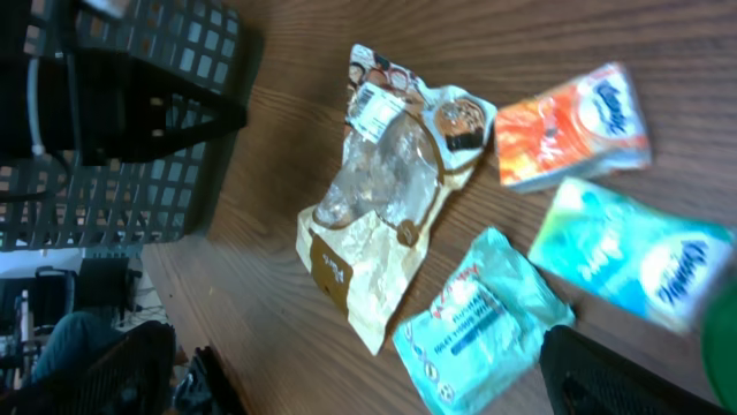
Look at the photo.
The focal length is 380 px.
The lateral shift required before the jaws line up with the orange snack packet at (571, 133) is eleven centimetres right.
The lateral shift required before the jaws line up with the teal packet at (469, 344) is six centimetres right.
Moving straight along its axis, the tool tip reaches the level of the teal packet at (469, 344) after ten centimetres.
The remaining forward travel before the fingers are even with the orange snack packet at (571, 133) is thirteen centimetres.
